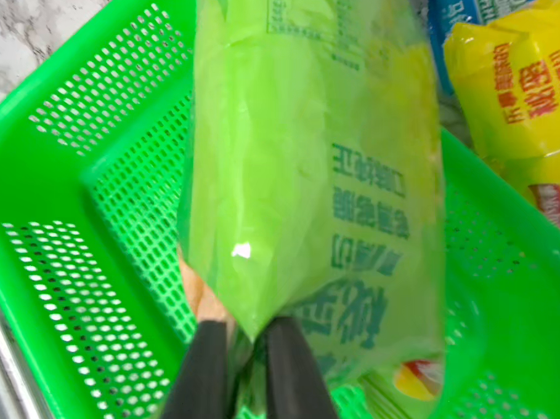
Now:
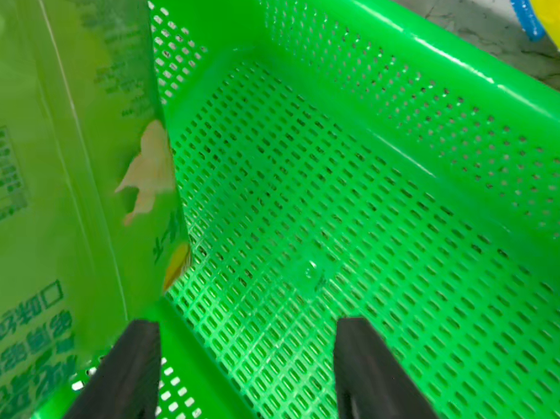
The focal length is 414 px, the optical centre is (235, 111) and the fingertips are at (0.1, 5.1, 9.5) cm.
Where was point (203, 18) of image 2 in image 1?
[194, 25]
